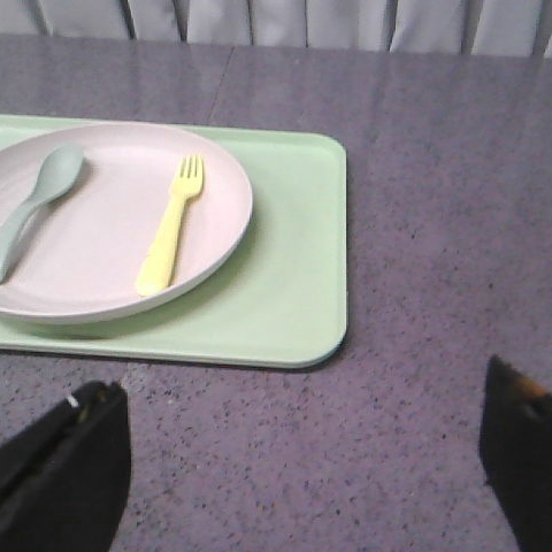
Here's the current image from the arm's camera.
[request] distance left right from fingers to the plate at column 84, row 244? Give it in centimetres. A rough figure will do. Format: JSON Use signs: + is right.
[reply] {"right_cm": -16}
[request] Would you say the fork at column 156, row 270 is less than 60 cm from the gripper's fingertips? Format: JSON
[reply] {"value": true}
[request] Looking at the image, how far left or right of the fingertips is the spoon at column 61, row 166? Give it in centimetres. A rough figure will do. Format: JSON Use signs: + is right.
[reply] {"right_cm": -20}
